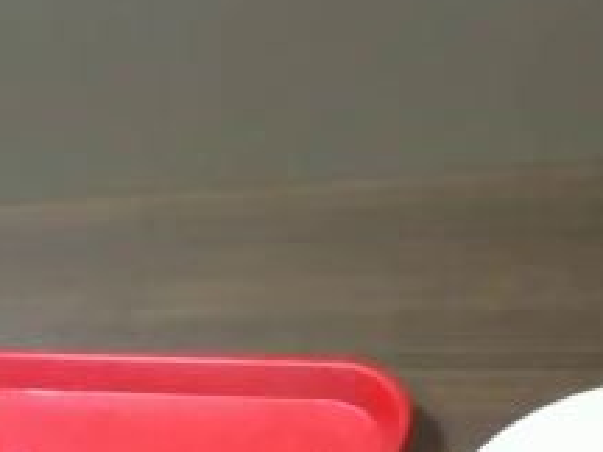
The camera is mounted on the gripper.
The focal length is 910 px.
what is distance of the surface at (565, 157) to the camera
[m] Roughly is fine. 0.61 metres
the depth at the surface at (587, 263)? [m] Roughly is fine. 0.49 metres
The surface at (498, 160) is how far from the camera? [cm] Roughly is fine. 63 centimetres
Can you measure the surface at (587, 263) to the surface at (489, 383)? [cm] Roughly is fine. 11 centimetres
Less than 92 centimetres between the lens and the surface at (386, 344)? Yes
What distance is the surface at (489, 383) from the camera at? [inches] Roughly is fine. 16 inches
